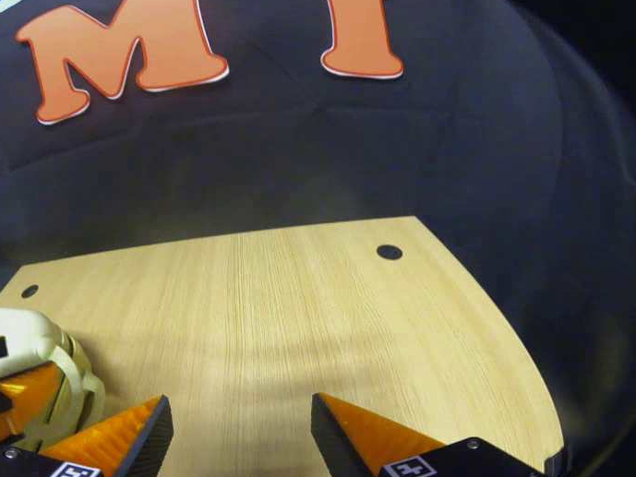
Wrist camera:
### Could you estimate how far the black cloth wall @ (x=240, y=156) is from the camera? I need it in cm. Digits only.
51.4

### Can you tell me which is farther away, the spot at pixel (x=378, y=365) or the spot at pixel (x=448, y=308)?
spot at pixel (x=448, y=308)

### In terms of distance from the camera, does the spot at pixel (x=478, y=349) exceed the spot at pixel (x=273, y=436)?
yes

